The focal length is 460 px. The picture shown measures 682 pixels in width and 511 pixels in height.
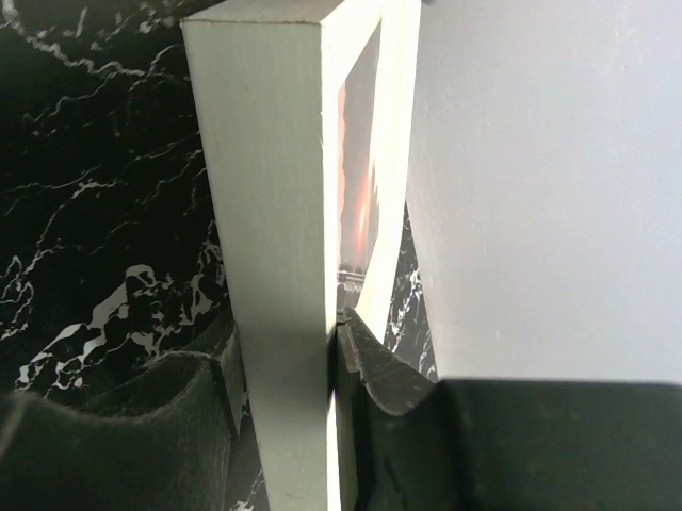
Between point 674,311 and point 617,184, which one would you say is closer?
point 617,184

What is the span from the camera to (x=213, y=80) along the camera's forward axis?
8.3 centimetres

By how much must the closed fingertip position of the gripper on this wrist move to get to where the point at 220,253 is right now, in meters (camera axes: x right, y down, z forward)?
(-0.070, -0.020, 0.176)

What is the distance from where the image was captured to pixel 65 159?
222 millimetres

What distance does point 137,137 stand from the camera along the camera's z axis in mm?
262

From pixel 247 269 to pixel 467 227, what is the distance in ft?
2.209

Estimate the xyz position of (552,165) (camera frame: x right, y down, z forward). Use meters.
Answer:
(0.291, -0.124, 0.654)

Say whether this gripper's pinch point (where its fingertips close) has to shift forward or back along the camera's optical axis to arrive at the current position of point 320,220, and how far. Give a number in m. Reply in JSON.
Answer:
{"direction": "back", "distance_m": 0.051}

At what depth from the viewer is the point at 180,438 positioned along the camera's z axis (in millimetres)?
76

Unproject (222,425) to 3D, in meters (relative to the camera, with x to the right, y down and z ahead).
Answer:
(-0.028, 0.041, 0.108)

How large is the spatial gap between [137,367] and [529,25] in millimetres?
596

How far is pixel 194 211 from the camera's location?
0.304 meters

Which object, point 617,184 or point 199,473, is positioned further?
point 617,184

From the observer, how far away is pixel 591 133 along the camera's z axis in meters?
0.618

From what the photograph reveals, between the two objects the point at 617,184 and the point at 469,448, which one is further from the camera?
the point at 617,184

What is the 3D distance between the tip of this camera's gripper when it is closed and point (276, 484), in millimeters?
63

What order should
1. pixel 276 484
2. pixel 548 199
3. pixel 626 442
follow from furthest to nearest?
1. pixel 548 199
2. pixel 276 484
3. pixel 626 442

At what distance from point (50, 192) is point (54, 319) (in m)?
0.062

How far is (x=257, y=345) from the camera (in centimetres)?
12.3

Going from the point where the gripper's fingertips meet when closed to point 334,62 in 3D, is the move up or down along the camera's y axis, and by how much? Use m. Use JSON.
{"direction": "up", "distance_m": 0.055}

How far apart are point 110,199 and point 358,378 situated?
20.9 centimetres

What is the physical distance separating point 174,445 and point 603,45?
2.186ft

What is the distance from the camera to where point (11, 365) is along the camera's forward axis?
0.195 meters

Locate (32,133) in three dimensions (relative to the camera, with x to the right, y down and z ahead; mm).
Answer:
(-145, -57, 207)

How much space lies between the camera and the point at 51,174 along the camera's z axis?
8.47 inches

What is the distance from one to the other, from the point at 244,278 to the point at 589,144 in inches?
25.22

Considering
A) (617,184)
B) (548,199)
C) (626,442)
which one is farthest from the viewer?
(548,199)
